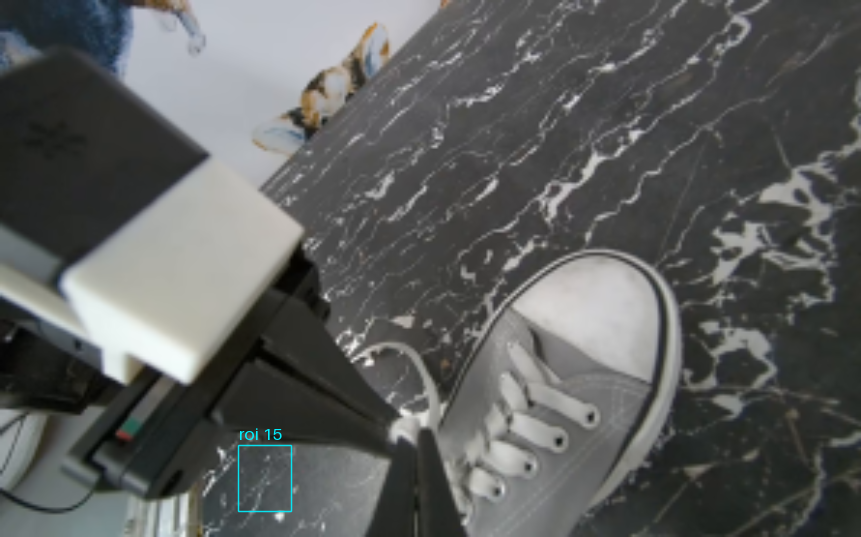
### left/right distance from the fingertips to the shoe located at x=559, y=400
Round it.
Maybe 0.06 m right.

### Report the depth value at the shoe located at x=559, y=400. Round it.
I'd say 0.13 m.

